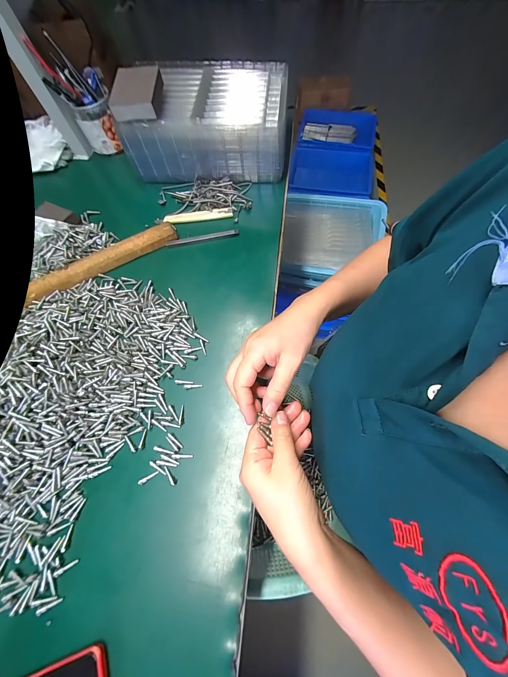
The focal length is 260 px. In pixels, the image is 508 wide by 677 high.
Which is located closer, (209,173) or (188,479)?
(188,479)

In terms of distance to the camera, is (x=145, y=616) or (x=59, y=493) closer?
(x=145, y=616)

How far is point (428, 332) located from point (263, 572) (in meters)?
0.365

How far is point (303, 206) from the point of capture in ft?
2.766

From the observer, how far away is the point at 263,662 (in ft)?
2.464

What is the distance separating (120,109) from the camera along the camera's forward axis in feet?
1.288

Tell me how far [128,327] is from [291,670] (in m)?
1.069

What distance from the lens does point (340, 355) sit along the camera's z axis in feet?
0.776

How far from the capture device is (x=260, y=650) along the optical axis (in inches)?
30.17

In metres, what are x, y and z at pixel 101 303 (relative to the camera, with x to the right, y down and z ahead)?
(-0.232, -0.053, 0.398)

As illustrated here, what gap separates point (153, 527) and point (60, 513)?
0.108 m

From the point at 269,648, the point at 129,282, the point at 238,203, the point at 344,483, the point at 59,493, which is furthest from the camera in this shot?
the point at 269,648

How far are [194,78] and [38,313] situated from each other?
1.527 ft

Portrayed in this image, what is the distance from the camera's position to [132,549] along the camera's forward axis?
0.935ft

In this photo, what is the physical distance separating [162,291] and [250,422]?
0.842 ft

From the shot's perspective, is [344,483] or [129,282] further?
[129,282]

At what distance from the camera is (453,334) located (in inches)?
6.55

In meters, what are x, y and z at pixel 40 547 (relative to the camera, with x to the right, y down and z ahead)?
(-0.233, 0.228, 0.285)

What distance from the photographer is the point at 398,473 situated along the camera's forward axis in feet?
0.576

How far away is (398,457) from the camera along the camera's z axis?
0.178 meters

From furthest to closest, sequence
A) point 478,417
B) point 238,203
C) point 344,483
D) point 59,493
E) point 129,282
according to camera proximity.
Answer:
point 238,203, point 129,282, point 59,493, point 344,483, point 478,417

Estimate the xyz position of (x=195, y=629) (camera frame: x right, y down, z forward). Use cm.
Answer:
(-5.8, 28.5, 25.6)

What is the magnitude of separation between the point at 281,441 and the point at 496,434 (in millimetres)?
157
